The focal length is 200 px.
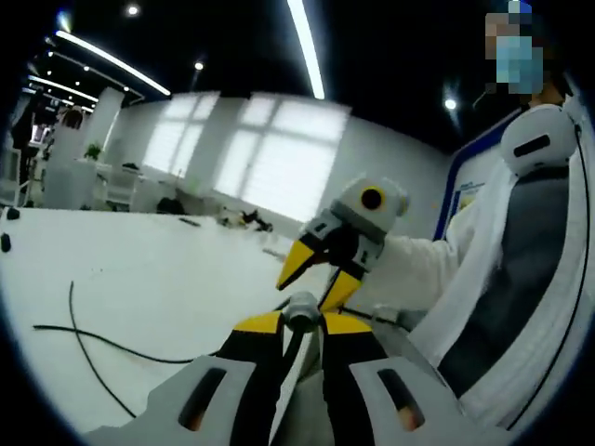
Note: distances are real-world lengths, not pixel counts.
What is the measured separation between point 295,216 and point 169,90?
3.698 meters

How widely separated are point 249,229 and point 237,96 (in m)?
2.359

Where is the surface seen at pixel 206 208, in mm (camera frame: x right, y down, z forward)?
(-1180, -197, 2302)

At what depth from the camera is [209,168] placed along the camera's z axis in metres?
2.679

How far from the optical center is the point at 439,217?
1985 millimetres

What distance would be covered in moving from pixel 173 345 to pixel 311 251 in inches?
14.70

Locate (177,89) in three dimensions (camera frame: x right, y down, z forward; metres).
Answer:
(-2.566, -2.818, 2.784)

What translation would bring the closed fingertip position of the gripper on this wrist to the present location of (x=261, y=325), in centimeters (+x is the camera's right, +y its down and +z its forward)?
(-2.2, -0.8, -2.9)

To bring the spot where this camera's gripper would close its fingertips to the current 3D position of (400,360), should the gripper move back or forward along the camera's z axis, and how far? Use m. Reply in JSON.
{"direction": "back", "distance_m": 0.063}

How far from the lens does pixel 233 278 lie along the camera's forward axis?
0.737 m

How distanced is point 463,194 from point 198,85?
454.5 centimetres

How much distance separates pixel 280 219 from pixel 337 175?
0.915m

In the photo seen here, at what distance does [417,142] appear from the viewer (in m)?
2.086

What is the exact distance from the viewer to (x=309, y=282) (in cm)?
99.0

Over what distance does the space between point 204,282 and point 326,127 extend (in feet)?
7.861

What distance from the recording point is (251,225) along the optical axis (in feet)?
5.902

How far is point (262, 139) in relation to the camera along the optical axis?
8.286 feet

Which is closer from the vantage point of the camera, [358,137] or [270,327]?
[270,327]

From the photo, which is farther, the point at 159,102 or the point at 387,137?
the point at 159,102

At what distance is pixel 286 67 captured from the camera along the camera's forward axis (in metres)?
2.119

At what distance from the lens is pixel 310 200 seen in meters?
2.414

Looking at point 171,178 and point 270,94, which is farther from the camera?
point 171,178

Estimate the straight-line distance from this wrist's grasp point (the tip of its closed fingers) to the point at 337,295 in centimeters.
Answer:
5.0

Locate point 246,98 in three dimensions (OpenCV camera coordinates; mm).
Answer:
(-837, -2000, 2574)

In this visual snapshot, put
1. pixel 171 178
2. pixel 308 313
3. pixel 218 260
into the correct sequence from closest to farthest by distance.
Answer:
pixel 308 313 < pixel 218 260 < pixel 171 178

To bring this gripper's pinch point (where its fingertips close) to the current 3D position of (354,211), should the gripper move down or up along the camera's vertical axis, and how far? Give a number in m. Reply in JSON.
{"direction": "up", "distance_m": 0.073}

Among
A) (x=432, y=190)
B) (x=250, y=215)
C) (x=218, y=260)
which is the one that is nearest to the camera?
(x=218, y=260)
